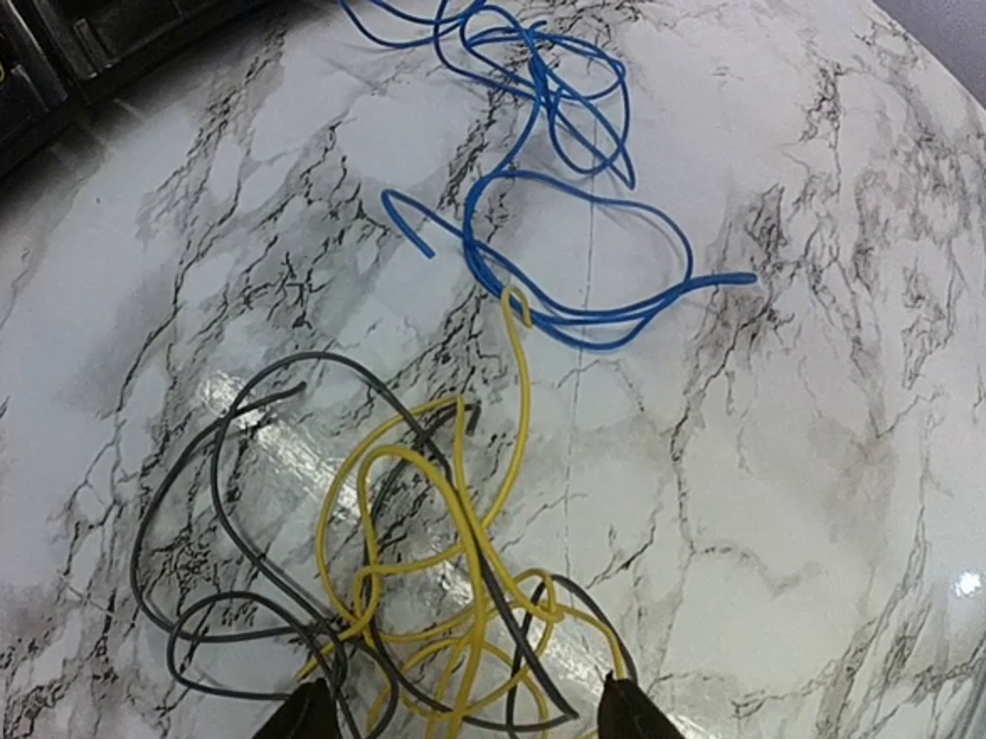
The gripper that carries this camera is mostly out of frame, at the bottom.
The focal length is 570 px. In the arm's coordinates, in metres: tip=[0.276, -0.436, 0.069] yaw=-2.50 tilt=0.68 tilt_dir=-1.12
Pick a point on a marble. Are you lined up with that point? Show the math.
Marble: at (759, 478)
Where the gripper would land if it went straight down: (437, 656)
Offset right in the picture ~ 0.108 m
Offset up in the picture ~ 0.048 m
Picture right, in the arm's axes = (cos(yaw), sin(yaw)) = (cos(-2.50), sin(-2.50)) = (-0.801, -0.598)
Picture up, in the arm's axes = (-sin(yaw), cos(yaw)) = (0.598, -0.801)
Move = offset right * picture right + offset up * picture up = 0.108 * (-0.801, -0.598) + 0.048 * (0.598, -0.801) = (-0.058, -0.103) m
Goal = tip + move = (0.276, -0.436) + (-0.058, -0.103) = (0.218, -0.539) m
Distance to move = sqrt((-0.058)**2 + (-0.103)**2) = 0.118 m
Lined up (within 0.02 m)? 0.118 >= 0.02, so no
